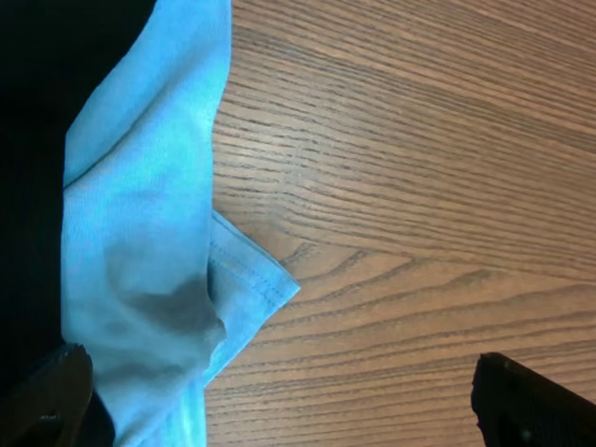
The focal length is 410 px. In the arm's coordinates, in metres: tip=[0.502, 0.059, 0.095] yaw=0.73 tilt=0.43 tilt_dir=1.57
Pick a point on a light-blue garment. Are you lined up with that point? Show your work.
Light-blue garment: pixel (174, 286)
Where the gripper would land: (223, 270)
Gap right in the picture ≈ -0.022 m
Gap up in the picture ≈ -0.003 m
Picture right, in the arm's axes = (cos(yaw), sin(yaw)) = (cos(0.73), sin(0.73)) = (0.745, 0.667)
Picture up, in the arm's axes = (-sin(yaw), cos(yaw)) = (-0.667, 0.745)
Move = gap right × picture right + gap up × picture up = -0.022 × (0.745, 0.667) + (-0.003) × (-0.667, 0.745) = (-0.014, -0.017) m
New position = tip + move = (0.502, 0.059) + (-0.014, -0.017) = (0.488, 0.042) m
Length of the move = √((-0.014)² + (-0.017)²) = 0.022 m
Lined up (within 0.02 m)? 0.022 ≥ 0.02, so no
